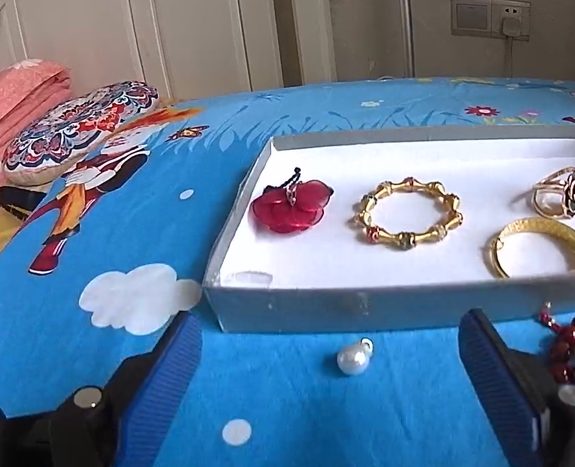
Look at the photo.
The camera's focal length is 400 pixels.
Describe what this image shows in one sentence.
A gripper is poised over a blue cartoon-print bedspread, in front of a shallow white box of jewelry, with pillows and pale panels in the background.
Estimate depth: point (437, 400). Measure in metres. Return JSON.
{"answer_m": 0.149}
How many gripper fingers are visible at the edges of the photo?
Two gripper fingers are visible.
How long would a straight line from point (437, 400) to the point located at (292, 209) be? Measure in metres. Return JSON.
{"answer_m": 0.141}
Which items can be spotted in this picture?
There is a shallow white box, a gold bracelet, other gold jewelry, red ornaments, a pearl piece, pillows and a blue patterned bedspread.
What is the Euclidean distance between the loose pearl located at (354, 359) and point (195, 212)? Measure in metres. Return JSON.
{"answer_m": 0.185}
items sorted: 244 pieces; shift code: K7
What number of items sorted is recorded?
244 pieces
